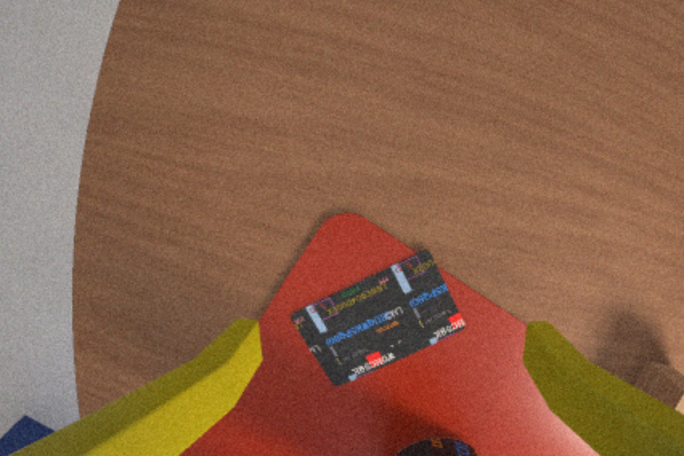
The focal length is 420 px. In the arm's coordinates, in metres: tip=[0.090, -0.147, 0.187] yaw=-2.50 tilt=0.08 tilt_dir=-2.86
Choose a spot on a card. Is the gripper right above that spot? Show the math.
Card: at (379, 320)
Where the gripper would land: (376, 245)
Gap right in the image ≈ 0.001 m
Gap up in the image ≈ -0.043 m
Image right, in the arm's axes = (cos(yaw), sin(yaw)) = (cos(-2.50), sin(-2.50)) = (-0.801, -0.598)
Image up, in the arm's axes = (-sin(yaw), cos(yaw)) = (0.598, -0.801)
Move = gap right × image right + gap up × image up = 0.001 × (-0.801, -0.598) + (-0.043) × (0.598, -0.801) = (-0.027, 0.034) m
Target = tip + move = (0.090, -0.147) + (-0.027, 0.034) = (0.063, -0.113) m
Length of the move = √((-0.027)² + 0.034²) = 0.043 m
Lined up (within 0.02 m)? 0.043 ≥ 0.02, so no
